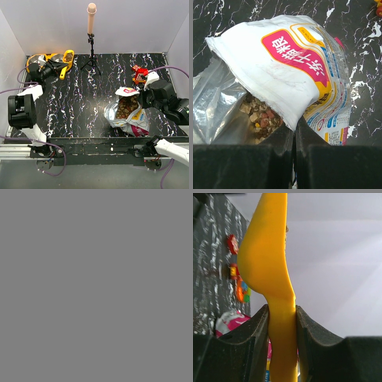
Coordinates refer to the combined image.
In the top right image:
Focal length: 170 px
<question>Pixel <213, 175> is how far from the camera? Reply in plain English.</question>
<answer>0.031 m, roughly.</answer>
<question>Check whether the distance from the camera to the bag at <288, 65> exceeds 0.08 m.</question>
<answer>yes</answer>
<question>How far is pixel <250, 35> to the bag at <288, 65>? Reply in plain English.</question>
<answer>Around 0.058 m.</answer>
<question>distance camera pixel <291, 92>
Reply in plain English.</question>
<answer>The camera is 0.131 m from pixel <291, 92>.</answer>
<question>Relative to pixel <250, 77>, how far back does pixel <250, 35> sit? Reply in plain English.</question>
<answer>I'd say 0.032 m.</answer>
<question>What's the camera depth reading for pixel <299, 96>? Reply in plain English.</question>
<answer>Roughly 0.130 m.</answer>
<question>Checking: how far is pixel <321, 57> from my camera right now? Reply in plain English.</question>
<answer>Around 0.165 m.</answer>
